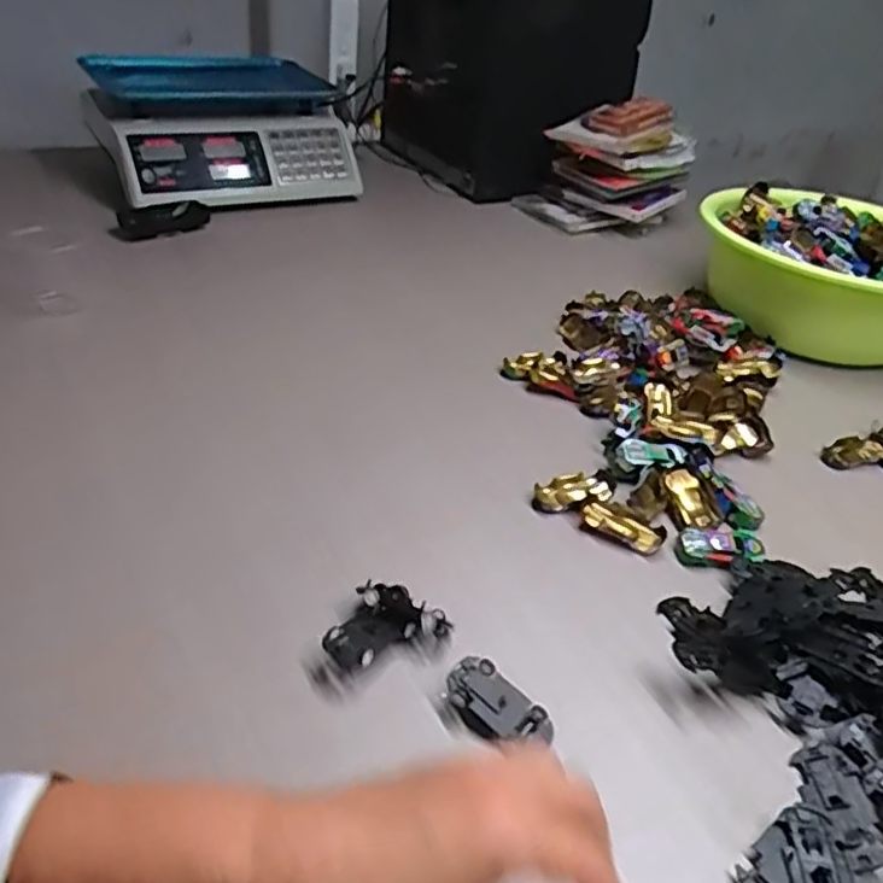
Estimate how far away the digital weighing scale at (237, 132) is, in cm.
112.8
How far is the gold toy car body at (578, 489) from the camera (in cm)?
59.0
